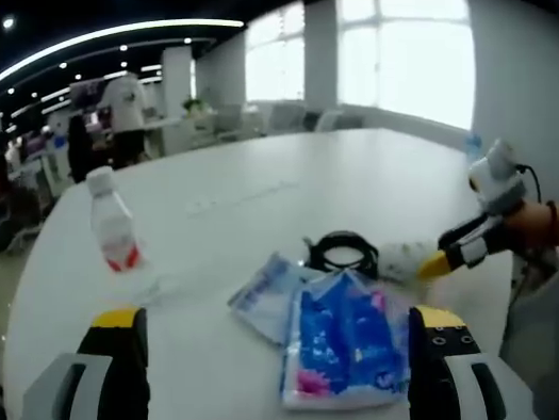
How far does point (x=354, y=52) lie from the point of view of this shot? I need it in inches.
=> ~86.7 inches
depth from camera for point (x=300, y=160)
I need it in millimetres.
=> ~801 millimetres
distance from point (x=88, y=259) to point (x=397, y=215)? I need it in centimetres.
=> ~63.1 centimetres
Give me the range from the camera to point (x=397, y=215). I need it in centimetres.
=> ~44.6 centimetres
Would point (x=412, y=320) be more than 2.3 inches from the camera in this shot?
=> yes
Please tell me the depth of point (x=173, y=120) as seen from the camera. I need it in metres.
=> ~2.661 metres
